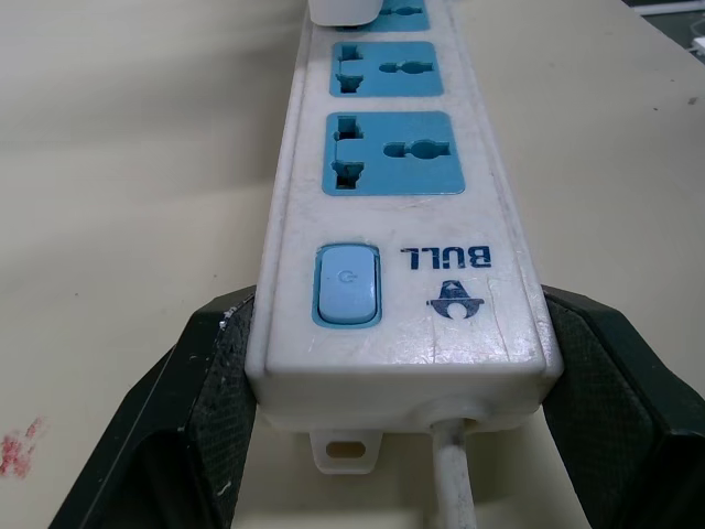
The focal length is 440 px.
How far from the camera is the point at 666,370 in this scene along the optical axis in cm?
6.2

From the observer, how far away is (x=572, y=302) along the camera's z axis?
0.077 m

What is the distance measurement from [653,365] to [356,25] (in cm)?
13.0

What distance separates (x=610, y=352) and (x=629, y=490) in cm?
2.0

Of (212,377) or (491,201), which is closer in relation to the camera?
(212,377)

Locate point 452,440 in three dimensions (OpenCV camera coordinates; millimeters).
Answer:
(18, 32, 80)

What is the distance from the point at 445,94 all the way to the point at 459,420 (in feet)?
0.283

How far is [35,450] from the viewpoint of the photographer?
0.326 feet

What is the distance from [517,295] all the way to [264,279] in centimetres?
4.8

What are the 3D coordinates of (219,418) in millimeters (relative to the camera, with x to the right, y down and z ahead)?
(-20, 23, 66)

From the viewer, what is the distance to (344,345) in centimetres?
7.5

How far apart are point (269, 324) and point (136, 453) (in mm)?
30

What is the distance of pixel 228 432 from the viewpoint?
2.73 inches

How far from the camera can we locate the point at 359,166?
0.342 feet

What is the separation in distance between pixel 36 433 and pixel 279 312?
0.237ft

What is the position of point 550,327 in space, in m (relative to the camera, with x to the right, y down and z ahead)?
(0.035, 0.011, 0.077)

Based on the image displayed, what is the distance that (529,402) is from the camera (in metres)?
0.079

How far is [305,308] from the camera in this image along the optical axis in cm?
8.0

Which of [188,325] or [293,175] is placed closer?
[188,325]

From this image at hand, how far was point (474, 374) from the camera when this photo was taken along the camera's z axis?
73 mm
